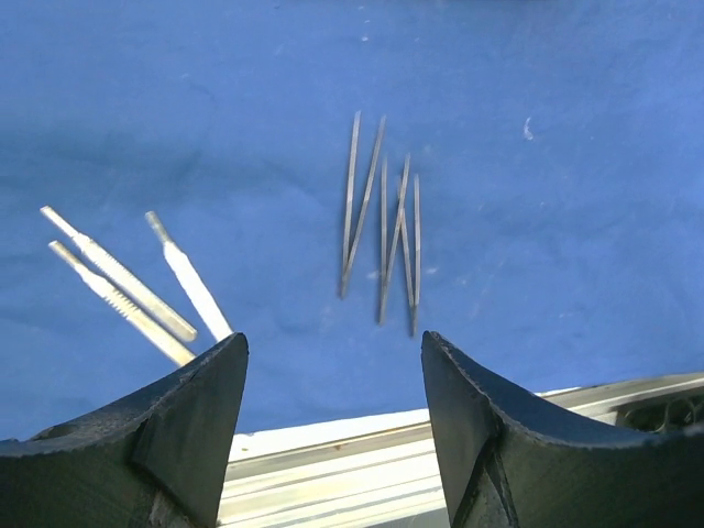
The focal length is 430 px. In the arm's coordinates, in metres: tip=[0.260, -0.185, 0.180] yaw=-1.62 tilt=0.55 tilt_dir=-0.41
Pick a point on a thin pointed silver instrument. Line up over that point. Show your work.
Thin pointed silver instrument: at (162, 340)
Spot straight below the gripper: (294, 228)
Offset right in the image ≈ -0.097 m
Offset up in the image ≈ -0.078 m
Image right, in the arm's axes = (cos(yaw), sin(yaw)) = (cos(-1.62), sin(-1.62)) = (-0.049, -0.999)
Image up, in the arm's axes = (-sin(yaw), cos(yaw)) = (0.999, -0.049)
Move = offset right * image right + offset up * image up = -0.097 * (-0.049, -0.999) + (-0.078) * (0.999, -0.049) = (-0.073, 0.101) m
Goal = tip + move = (0.260, -0.185) + (-0.073, 0.101) = (0.187, -0.084) m
Length of the move = sqrt((-0.073)^2 + 0.101^2) = 0.125 m
Lined up before the move (within 0.02 m)? 0.125 >= 0.02, so no
